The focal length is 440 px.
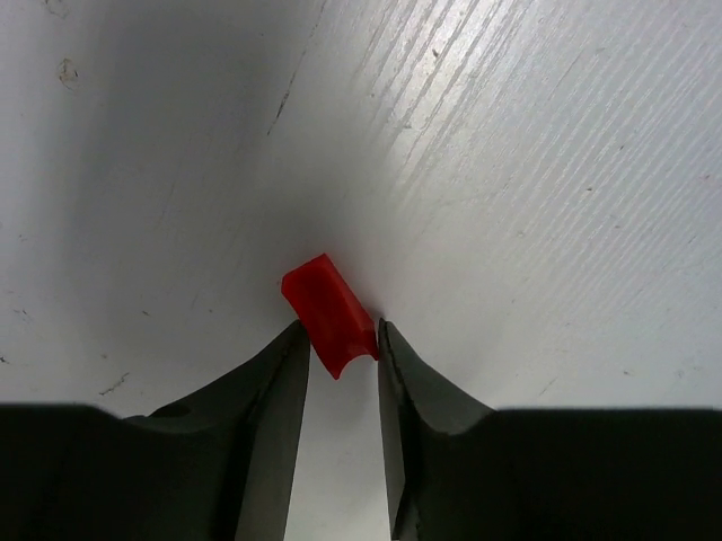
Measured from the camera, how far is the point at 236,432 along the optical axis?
60 mm

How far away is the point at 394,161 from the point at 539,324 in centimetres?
7.9

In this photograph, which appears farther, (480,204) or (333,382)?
(333,382)

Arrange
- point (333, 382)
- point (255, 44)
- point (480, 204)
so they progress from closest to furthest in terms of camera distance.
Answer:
point (255, 44) < point (480, 204) < point (333, 382)

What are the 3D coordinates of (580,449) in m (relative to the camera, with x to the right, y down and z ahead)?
(0.016, 0.013, 0.032)

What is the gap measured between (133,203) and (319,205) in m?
0.053

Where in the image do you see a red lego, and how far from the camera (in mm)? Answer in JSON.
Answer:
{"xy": [328, 312], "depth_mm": 132}

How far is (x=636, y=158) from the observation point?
5.03 inches

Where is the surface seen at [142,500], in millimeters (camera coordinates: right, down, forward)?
(-21, 22, 42)

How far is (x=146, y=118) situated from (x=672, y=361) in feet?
0.653

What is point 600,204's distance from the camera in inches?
5.29

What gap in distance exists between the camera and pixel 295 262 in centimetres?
13.7

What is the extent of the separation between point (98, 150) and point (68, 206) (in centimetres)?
2.0

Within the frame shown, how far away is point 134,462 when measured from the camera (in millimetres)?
40

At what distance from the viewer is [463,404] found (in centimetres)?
7.9

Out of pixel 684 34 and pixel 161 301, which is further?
pixel 161 301

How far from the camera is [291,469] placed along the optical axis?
11.4 centimetres

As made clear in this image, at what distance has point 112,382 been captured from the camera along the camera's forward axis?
156 mm
